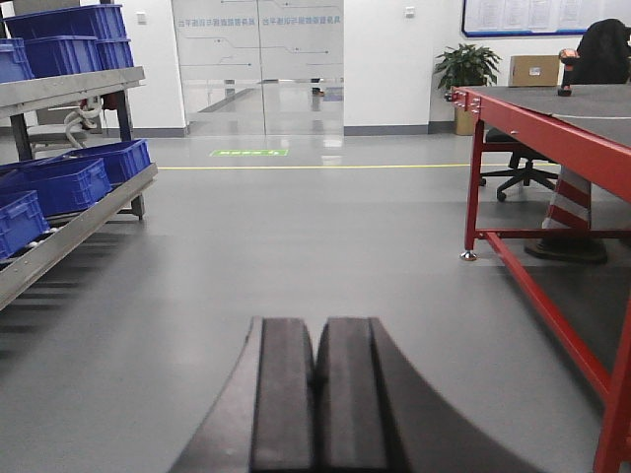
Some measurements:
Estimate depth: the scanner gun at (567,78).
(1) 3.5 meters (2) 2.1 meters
2
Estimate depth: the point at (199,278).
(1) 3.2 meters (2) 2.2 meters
2
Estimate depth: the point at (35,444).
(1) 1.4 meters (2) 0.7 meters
1
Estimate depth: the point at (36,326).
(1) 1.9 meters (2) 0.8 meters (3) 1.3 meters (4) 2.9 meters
1
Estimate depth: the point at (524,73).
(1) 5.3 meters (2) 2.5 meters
2
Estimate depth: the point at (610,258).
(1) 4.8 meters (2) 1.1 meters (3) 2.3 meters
3
